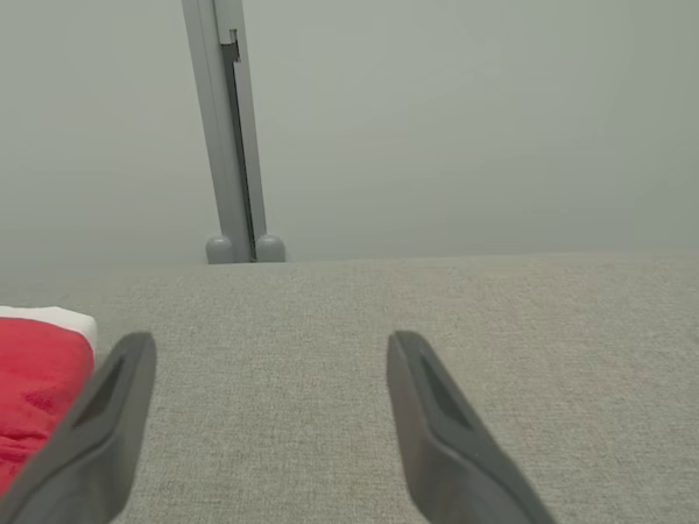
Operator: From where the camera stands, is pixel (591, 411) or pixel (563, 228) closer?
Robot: pixel (591, 411)
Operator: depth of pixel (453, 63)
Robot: 0.686m
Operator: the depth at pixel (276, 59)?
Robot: 0.681m
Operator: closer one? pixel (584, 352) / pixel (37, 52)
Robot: pixel (584, 352)
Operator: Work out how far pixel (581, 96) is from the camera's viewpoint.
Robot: 0.706m
